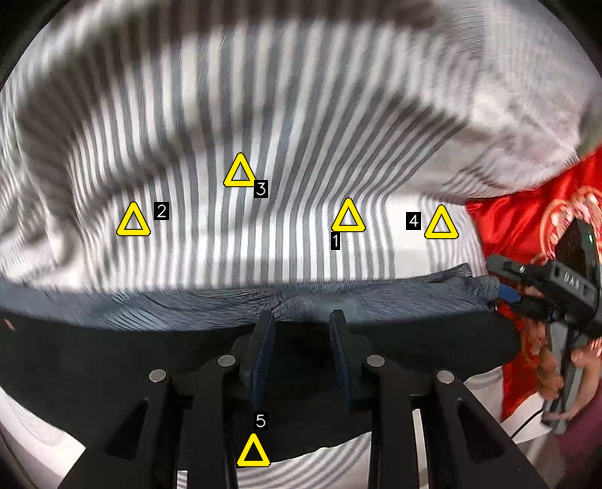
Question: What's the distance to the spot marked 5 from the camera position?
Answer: 5.6 in

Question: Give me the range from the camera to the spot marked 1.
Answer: 9.6 in

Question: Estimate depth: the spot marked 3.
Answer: 6.8 in

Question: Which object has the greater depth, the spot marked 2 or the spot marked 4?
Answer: the spot marked 4

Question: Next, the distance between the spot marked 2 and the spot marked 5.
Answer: 9.5 in

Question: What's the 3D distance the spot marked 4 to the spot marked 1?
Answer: 5.6 in

